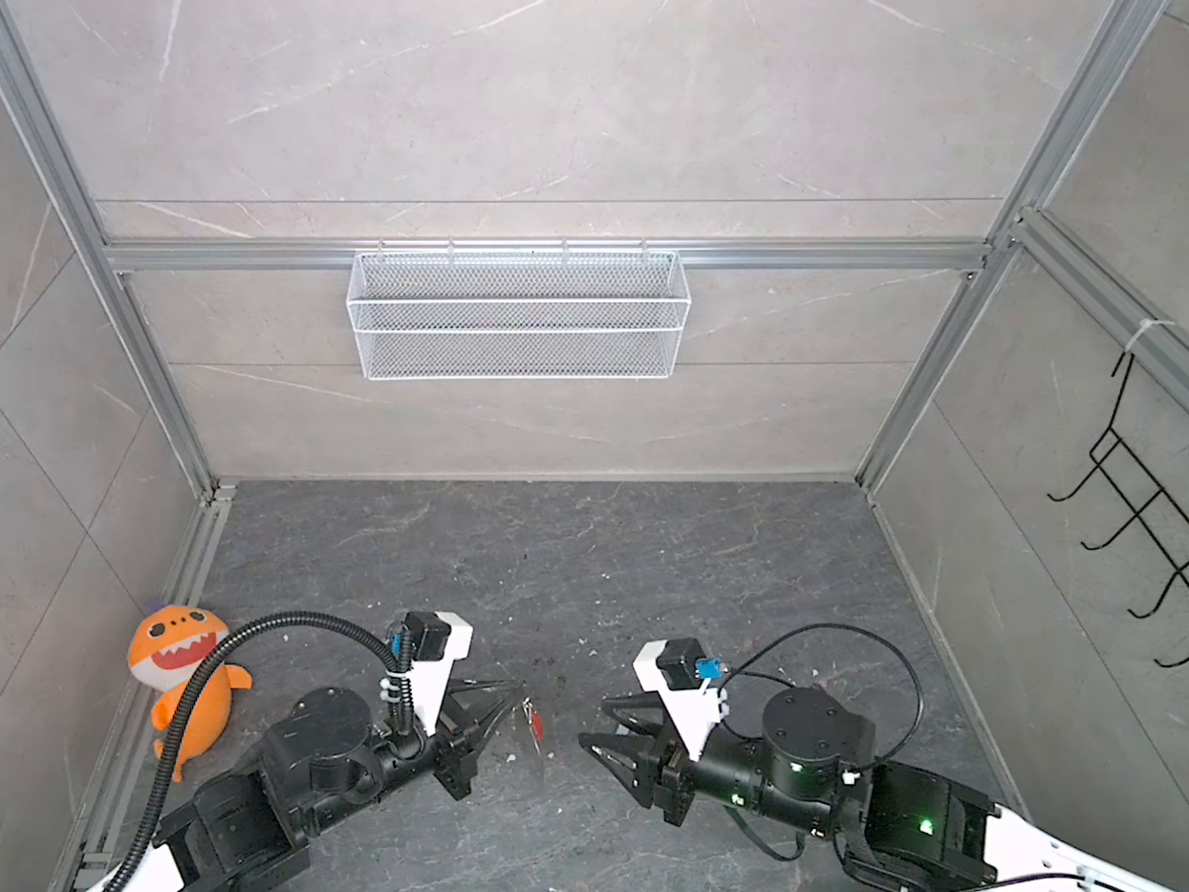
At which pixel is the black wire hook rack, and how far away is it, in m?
(1173, 539), 0.722 m
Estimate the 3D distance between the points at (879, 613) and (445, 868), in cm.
73.5
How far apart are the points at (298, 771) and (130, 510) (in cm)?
71.9
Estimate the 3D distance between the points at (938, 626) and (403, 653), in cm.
96.2
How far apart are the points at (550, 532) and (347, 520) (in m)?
0.341
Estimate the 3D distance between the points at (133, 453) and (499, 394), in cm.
56.1
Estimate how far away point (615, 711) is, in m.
0.638
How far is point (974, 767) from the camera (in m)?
0.909
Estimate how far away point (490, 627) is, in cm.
103.9
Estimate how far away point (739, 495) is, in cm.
121.3
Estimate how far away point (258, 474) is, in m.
1.259
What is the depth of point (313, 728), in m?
0.469
